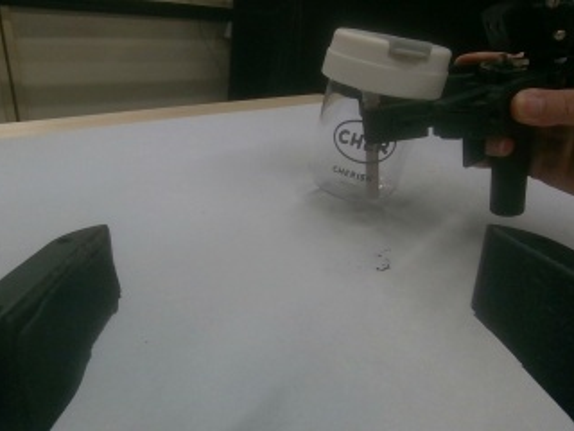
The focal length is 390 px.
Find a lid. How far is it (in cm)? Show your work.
Location: (388, 65)
Endpoints: (327, 54), (445, 76)
Apparent span = √((445 - 327)² + (76 - 54)²) = 120 px
Actual span ≈ 7.6 cm
Depth = focal length · actual span / apparent span = 390 · 7.6 / 120 = 24.7 cm
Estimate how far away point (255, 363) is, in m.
0.178
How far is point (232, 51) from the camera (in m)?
1.758
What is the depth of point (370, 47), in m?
0.239
